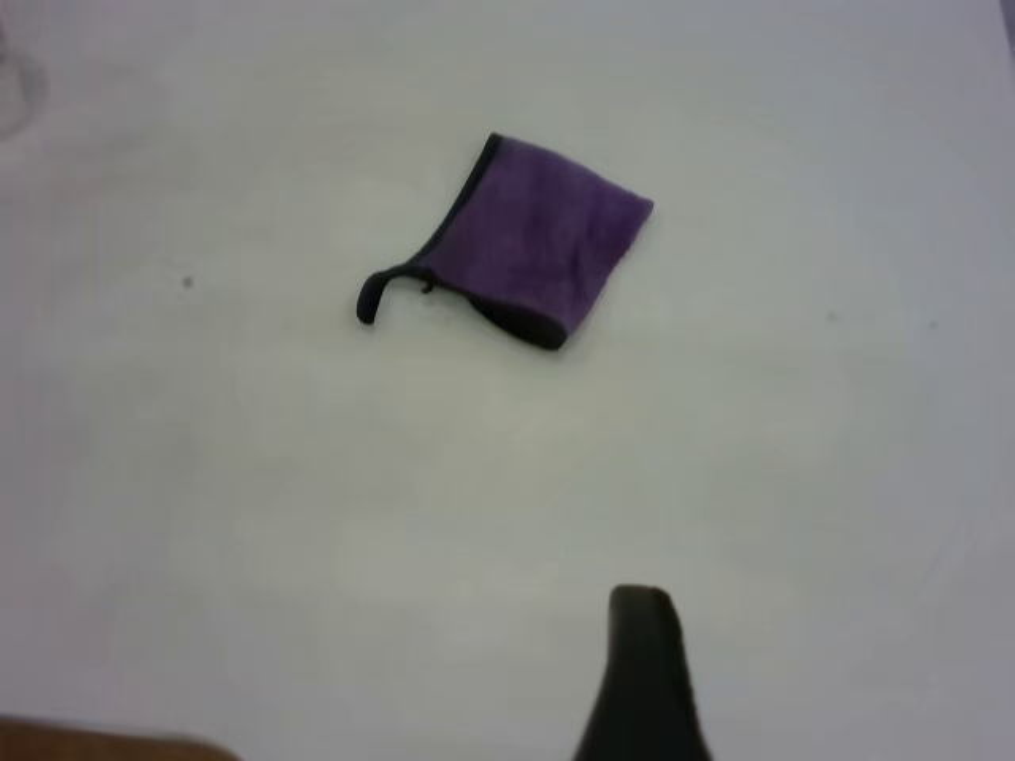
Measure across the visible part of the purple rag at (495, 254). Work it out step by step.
Actual span ≈ 10.3 cm
Endpoints: (445, 222), (587, 313)
Span in pixels = √((587 - 445)² + (313 - 222)²) = 169 px
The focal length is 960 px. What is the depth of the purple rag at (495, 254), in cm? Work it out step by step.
Distance from the camera = focal length × actual span / span in pixels = 960 × 10.3 / 169 = 58.5 cm
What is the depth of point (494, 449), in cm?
51.8
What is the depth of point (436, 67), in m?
0.654
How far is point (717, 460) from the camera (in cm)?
51.9
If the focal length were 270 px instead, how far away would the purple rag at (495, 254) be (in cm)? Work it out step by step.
Distance from the camera = focal length × actual span / span in pixels = 270 × 10.3 / 169 = 16.5 cm
